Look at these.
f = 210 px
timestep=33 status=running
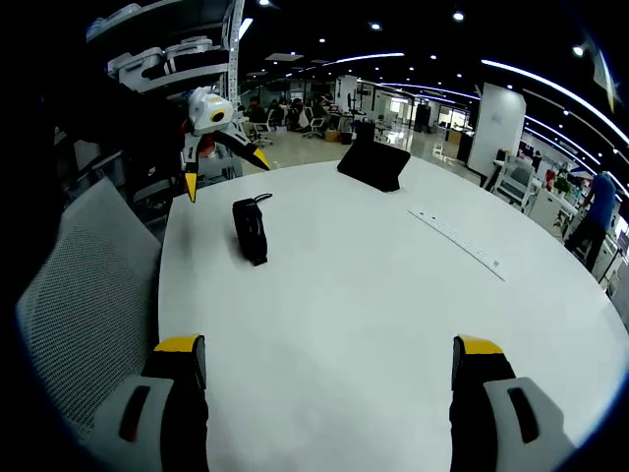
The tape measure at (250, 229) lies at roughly 32.0 cm from the camera.
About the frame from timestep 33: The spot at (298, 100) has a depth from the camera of 492.8 cm.
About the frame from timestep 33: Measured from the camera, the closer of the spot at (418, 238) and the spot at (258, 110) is the spot at (418, 238).
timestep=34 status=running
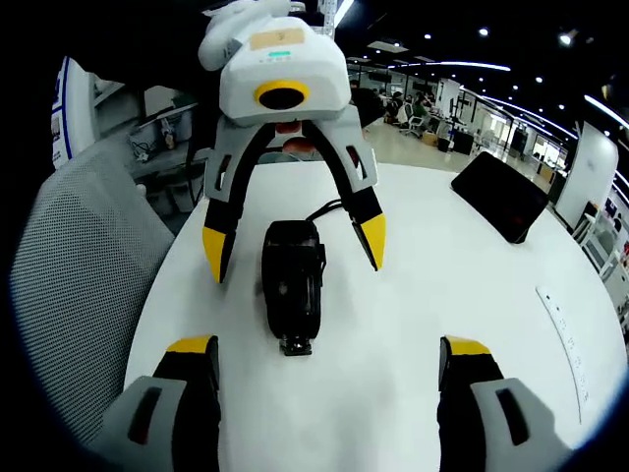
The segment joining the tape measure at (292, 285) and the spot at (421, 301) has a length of 14.8 cm.
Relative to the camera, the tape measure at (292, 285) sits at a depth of 13.8 cm.
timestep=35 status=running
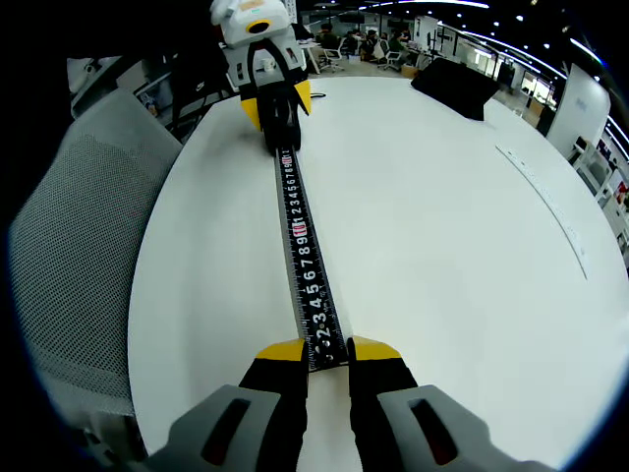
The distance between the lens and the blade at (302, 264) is 14.9 cm.
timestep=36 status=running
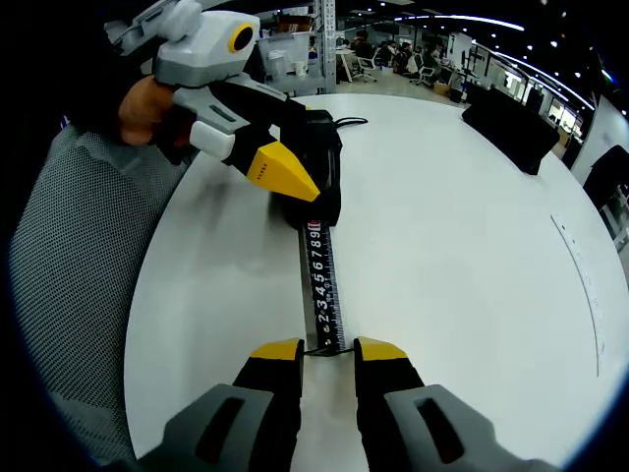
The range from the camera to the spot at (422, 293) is 14.1 cm.
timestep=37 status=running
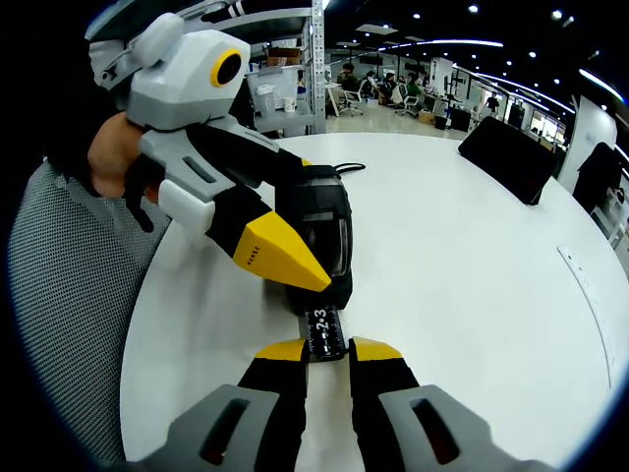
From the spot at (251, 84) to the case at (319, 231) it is 116.3 cm.
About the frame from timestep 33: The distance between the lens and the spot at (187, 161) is 27.3 cm.
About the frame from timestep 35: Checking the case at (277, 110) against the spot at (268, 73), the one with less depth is the case at (277, 110).
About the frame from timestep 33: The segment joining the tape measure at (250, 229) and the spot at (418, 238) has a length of 33.2 cm.
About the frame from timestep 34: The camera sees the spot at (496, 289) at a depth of 21.0 cm.
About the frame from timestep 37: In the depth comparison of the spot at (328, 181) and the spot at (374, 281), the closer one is the spot at (328, 181).
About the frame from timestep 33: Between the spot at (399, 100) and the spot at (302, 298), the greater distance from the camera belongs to the spot at (399, 100).
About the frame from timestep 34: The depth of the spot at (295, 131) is 13.6 cm.
